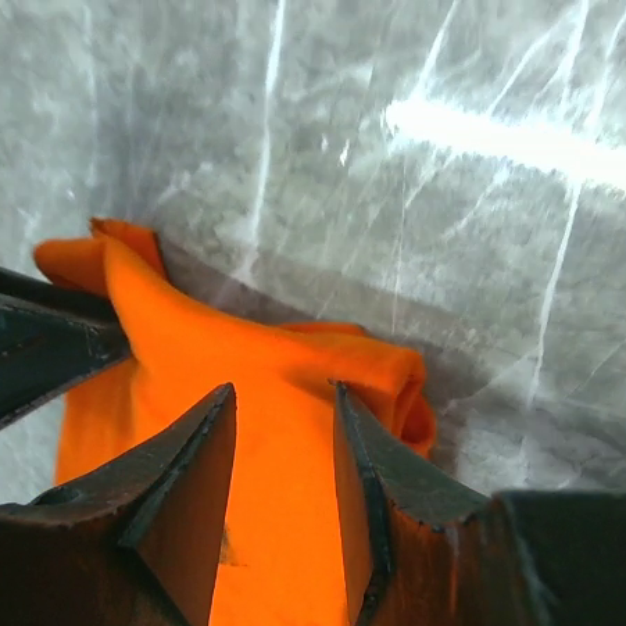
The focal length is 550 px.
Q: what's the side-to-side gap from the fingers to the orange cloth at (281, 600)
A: 2 mm left.
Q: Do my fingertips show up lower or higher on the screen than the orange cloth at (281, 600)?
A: Higher.
